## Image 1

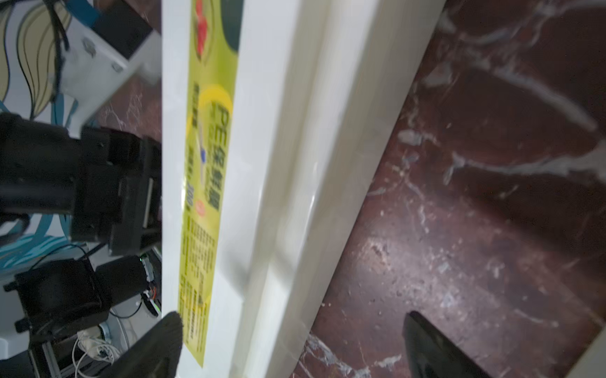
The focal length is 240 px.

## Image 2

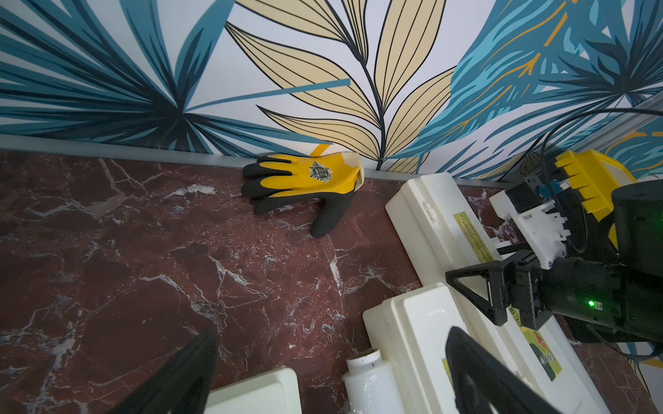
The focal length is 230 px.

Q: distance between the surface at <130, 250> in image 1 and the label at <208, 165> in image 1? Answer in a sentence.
From the surface at <130, 250> in image 1 to the label at <208, 165> in image 1 it is 81 millimetres.
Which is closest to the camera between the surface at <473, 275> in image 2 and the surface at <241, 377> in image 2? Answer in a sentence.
Of the surface at <473, 275> in image 2 and the surface at <241, 377> in image 2, the lower depth value goes to the surface at <241, 377> in image 2.
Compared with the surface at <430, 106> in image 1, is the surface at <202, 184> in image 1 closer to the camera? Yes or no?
yes
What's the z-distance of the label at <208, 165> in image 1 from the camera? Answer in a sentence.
Measured from the camera, the label at <208, 165> in image 1 is 99 millimetres away.
